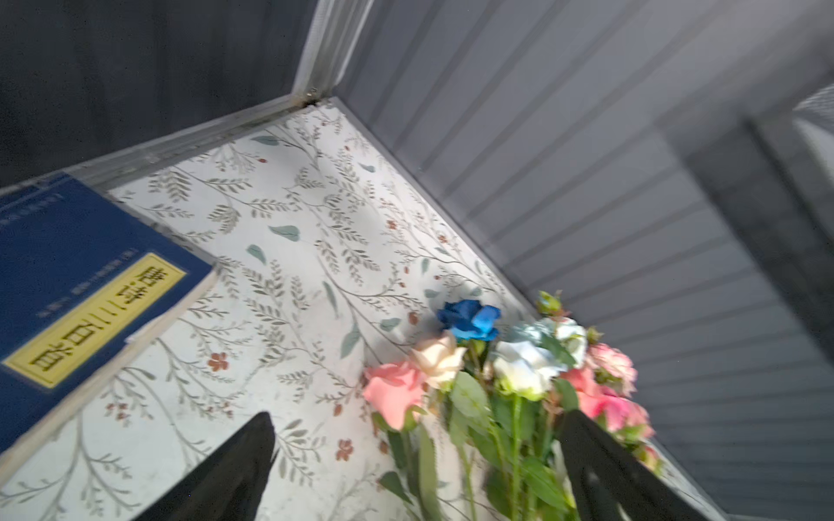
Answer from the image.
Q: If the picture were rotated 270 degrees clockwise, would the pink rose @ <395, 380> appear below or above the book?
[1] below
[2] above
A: 2
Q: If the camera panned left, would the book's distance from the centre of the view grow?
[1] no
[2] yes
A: 1
